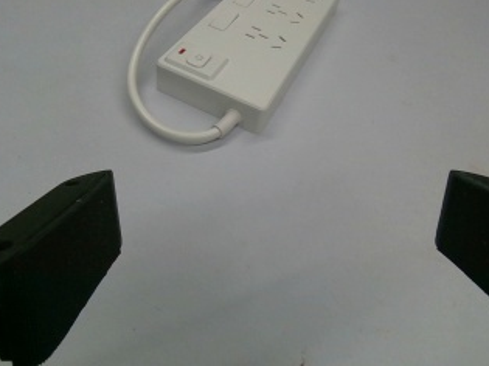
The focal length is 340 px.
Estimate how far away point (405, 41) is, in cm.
35.2
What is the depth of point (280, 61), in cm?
25.9
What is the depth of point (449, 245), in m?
0.091
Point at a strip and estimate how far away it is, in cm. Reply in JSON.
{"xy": [250, 56], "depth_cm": 25.6}
